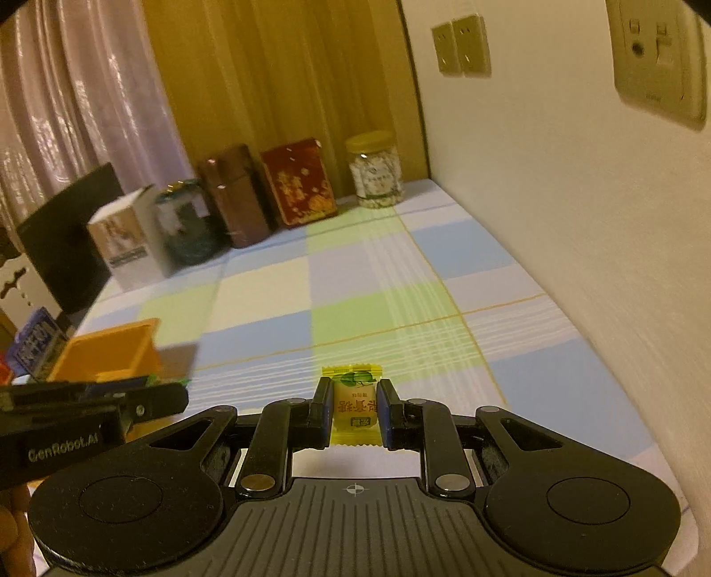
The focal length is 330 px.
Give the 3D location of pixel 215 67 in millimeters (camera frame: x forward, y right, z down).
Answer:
(491, -275, -479)

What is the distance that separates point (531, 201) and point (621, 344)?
203mm

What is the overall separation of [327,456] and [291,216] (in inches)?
18.95

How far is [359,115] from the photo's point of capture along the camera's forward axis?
0.607m

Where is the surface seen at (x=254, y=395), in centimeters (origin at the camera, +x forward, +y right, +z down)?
(34.9, -10.9, 9.7)

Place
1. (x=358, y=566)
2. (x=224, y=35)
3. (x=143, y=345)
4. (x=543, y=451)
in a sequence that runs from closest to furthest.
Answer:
(x=358, y=566) → (x=543, y=451) → (x=143, y=345) → (x=224, y=35)

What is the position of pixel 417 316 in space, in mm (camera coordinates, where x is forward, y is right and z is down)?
(388, 75, 11)

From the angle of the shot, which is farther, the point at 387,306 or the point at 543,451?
the point at 387,306

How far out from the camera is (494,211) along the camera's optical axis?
1.519 ft

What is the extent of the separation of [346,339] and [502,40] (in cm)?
40.8

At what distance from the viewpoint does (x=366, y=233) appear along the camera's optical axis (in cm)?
57.0

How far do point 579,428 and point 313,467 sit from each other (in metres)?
0.241

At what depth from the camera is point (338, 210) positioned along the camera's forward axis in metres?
0.665

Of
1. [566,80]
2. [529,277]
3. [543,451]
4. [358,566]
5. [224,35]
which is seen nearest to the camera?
[358,566]

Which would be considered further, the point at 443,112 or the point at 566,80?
the point at 443,112

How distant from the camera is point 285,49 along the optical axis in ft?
1.629

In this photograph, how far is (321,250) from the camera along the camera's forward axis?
557 mm

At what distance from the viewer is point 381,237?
54.9cm

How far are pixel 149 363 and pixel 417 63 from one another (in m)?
0.708

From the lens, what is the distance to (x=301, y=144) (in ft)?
1.781

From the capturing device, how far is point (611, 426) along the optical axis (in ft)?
0.714

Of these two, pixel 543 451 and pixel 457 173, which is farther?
pixel 457 173

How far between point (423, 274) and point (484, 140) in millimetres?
223
